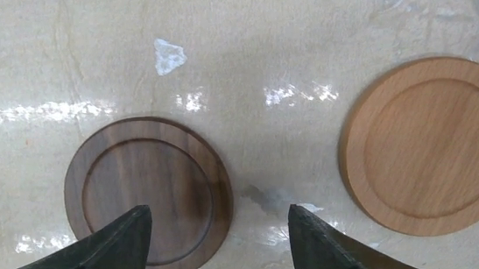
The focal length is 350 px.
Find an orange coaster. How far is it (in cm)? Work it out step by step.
Location: (419, 139)
Edges: (417, 60), (417, 234)
Apparent span = 234 - 60 = 174 px
Real span ≈ 8.7 cm
Depth = focal length × real span / apparent span = 350 × 8.7 / 174 = 17.5 cm
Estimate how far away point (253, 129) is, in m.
0.18
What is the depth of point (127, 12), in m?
0.17
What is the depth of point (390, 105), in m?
0.17
